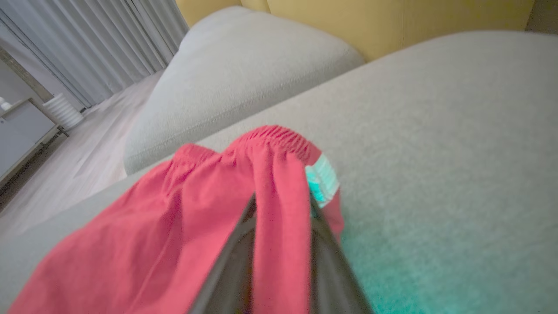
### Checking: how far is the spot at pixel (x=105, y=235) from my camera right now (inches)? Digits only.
5.4

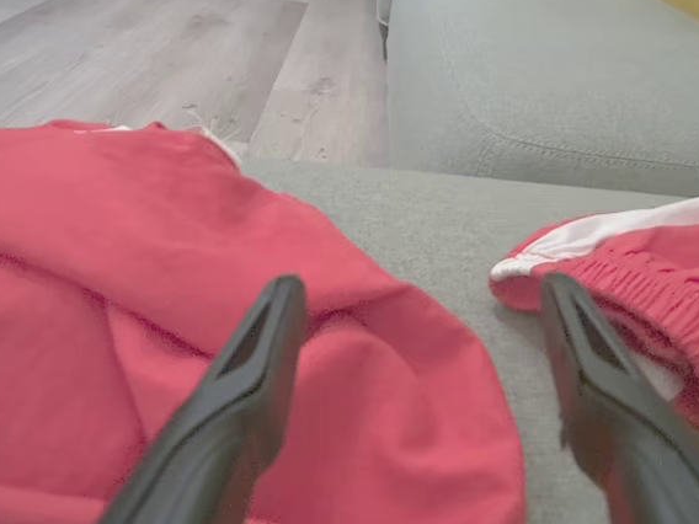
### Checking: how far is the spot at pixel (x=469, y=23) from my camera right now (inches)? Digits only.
30.1

